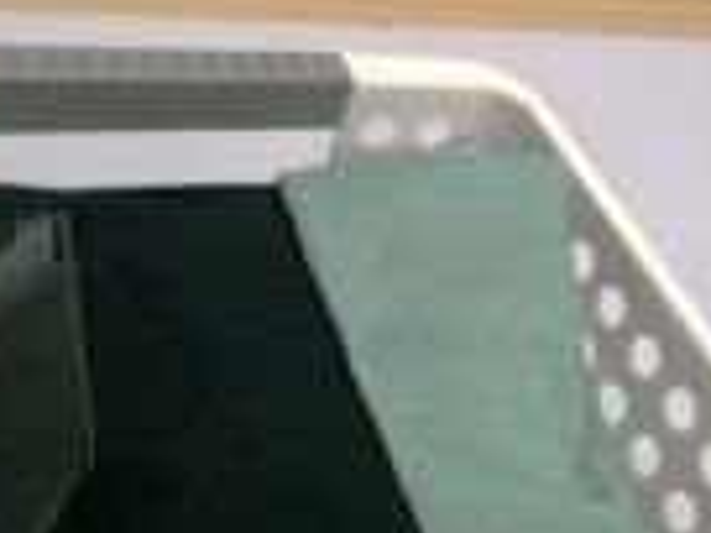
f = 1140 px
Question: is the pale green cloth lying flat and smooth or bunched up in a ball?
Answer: It's lying mostly flat and smooth, with a few slight creases.

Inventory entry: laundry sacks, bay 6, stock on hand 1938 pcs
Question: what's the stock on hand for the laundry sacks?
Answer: The stock on hand is 1938 pcs.

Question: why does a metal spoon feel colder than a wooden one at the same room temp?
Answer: Metal conducts heat away from your hand faster than wood does, so it feels colder.

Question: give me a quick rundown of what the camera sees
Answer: Part of a light-coloured container with round holes and a grey grip fills the view, with dark and pale green fabric in it. It sits on a pale surface, and a strip of light wood colour runs along the top edge.

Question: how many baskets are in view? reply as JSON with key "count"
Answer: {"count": 1}

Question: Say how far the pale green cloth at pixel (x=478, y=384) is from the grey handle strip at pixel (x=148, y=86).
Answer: ~9.0cm

